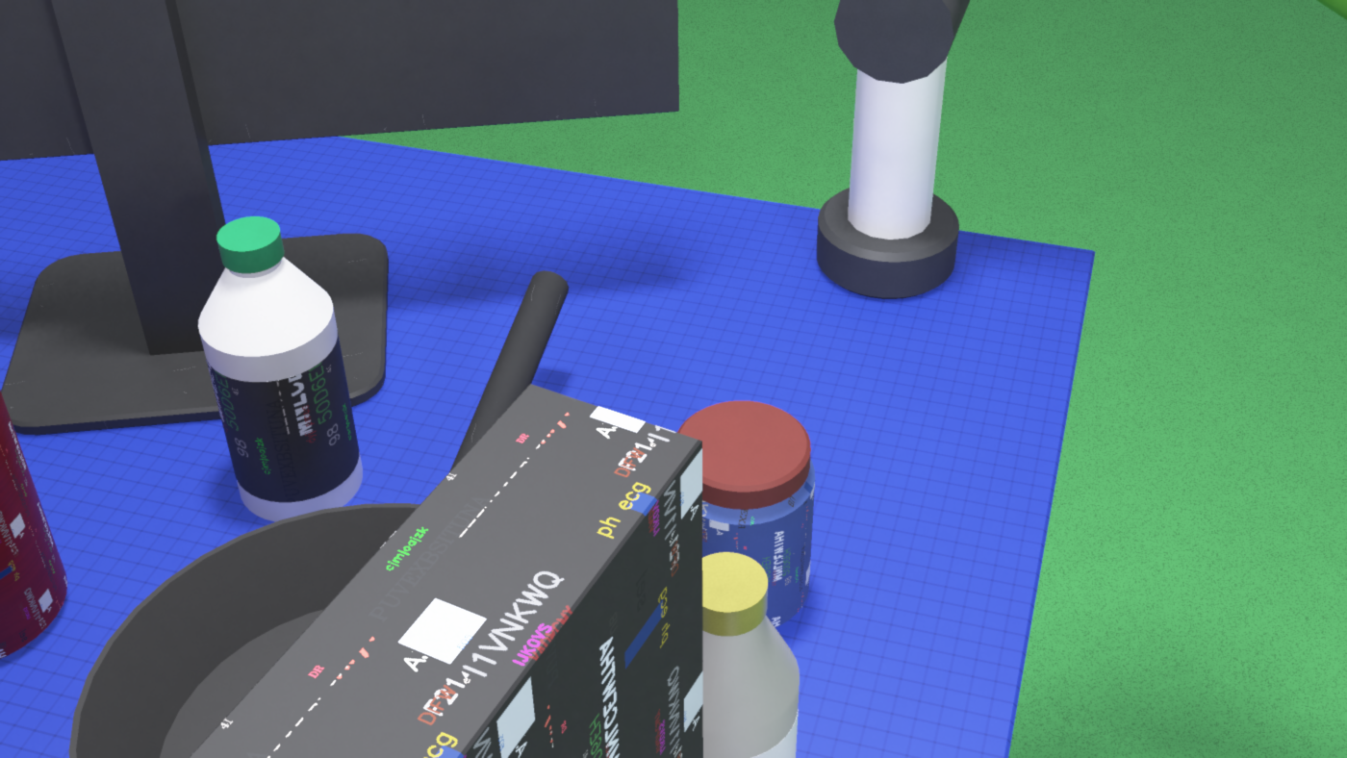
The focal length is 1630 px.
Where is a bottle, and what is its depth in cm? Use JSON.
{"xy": [278, 378], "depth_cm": 80.2}
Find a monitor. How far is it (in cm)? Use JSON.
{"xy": [259, 88], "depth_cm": 88.9}
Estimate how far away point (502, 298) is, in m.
1.016
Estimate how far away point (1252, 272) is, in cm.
212.2
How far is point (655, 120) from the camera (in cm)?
244.3
